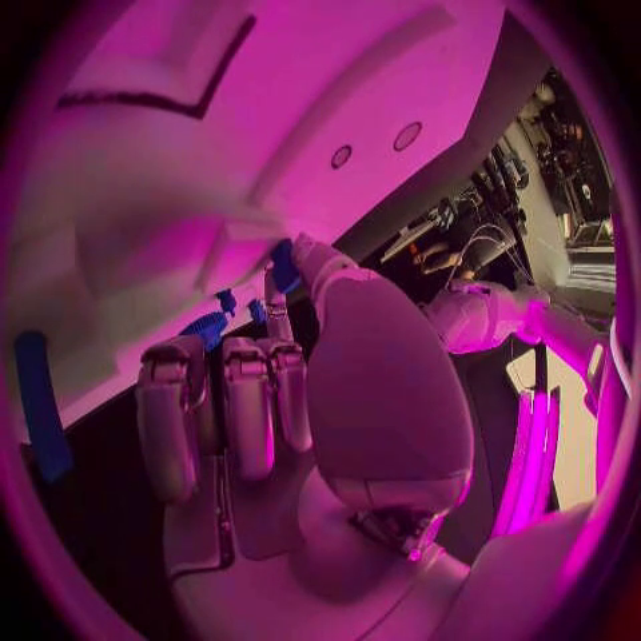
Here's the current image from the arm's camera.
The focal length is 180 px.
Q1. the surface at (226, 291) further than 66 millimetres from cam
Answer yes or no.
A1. yes

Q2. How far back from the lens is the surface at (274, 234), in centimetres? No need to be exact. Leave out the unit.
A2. 11

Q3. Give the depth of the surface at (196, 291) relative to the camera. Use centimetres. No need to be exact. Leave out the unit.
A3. 11

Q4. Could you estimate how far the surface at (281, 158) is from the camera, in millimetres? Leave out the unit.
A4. 64

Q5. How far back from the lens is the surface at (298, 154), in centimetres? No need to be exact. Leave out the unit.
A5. 6

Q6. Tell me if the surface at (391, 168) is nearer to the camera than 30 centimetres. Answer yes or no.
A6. yes

